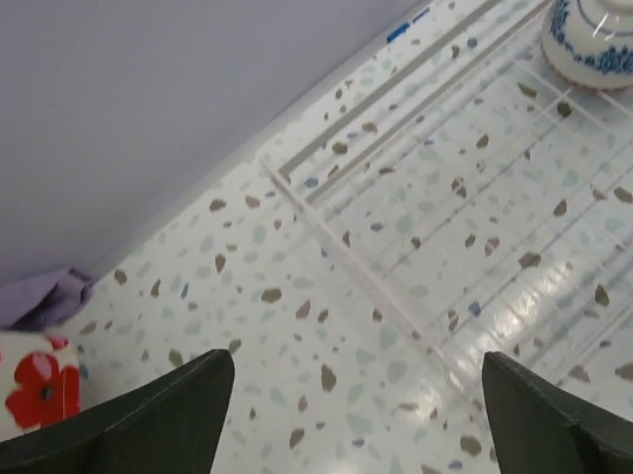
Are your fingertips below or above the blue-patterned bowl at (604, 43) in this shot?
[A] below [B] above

[A]

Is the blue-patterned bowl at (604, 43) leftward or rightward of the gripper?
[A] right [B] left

[A]

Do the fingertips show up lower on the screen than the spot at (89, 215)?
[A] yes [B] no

[A]

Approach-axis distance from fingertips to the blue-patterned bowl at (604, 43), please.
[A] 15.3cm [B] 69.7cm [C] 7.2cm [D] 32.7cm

[D]

